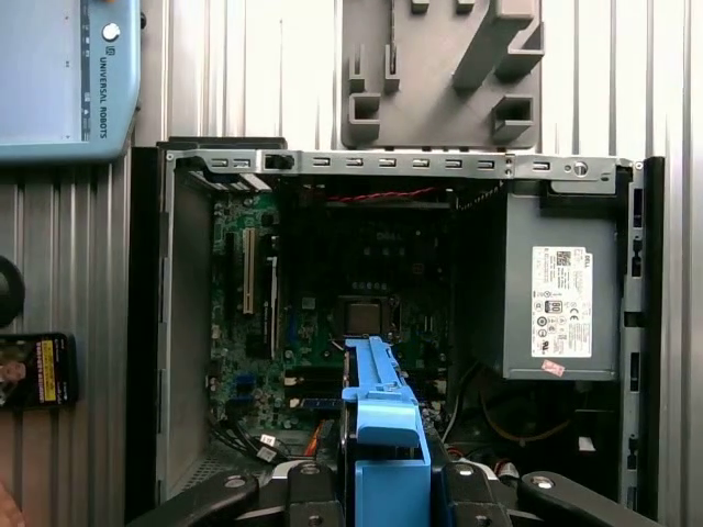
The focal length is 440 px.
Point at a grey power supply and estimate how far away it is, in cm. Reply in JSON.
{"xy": [555, 287], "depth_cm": 30.2}
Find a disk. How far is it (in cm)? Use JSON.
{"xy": [380, 401], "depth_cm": 13.5}
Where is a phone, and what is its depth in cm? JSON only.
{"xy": [38, 370], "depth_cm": 45.0}
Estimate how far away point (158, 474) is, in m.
0.29
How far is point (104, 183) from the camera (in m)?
0.46
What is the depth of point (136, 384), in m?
0.29
